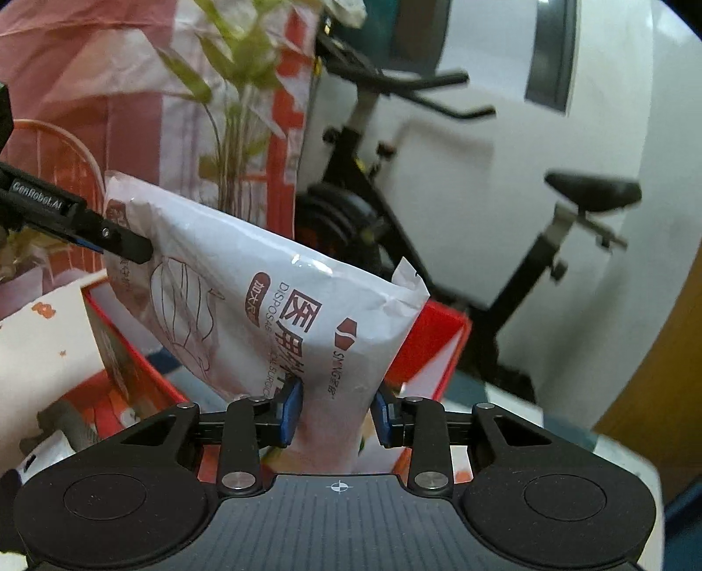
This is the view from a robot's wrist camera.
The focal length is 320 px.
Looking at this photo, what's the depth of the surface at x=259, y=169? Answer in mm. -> 706 millimetres
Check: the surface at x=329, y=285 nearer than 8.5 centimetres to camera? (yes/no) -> no
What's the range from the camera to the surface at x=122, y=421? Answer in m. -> 0.272 metres
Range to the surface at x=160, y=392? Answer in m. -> 0.181 metres
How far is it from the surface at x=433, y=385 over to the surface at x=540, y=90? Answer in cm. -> 112.7 centimetres
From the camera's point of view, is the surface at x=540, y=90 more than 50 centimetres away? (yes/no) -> yes
